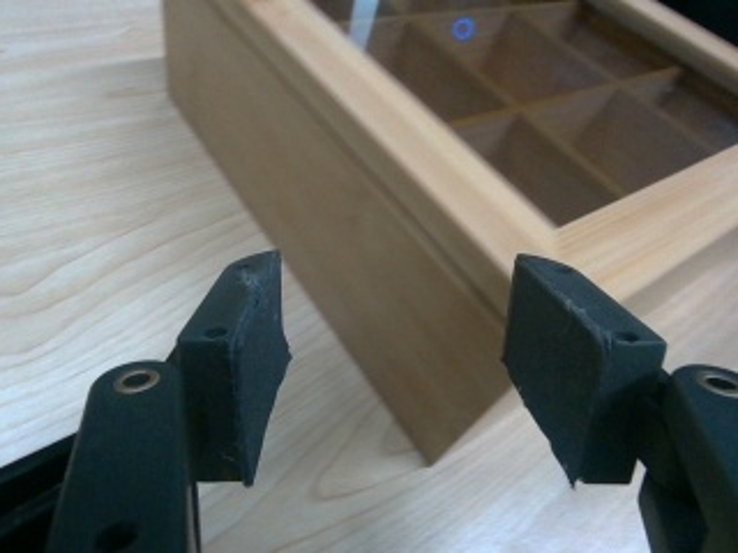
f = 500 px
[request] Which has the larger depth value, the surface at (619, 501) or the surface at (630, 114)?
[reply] The surface at (630, 114)
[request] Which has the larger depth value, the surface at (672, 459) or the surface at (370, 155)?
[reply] The surface at (370, 155)
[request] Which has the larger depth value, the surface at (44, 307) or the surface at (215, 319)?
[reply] The surface at (44, 307)
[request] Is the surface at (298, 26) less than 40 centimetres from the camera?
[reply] Yes
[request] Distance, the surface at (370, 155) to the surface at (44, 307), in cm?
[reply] 13.0 centimetres
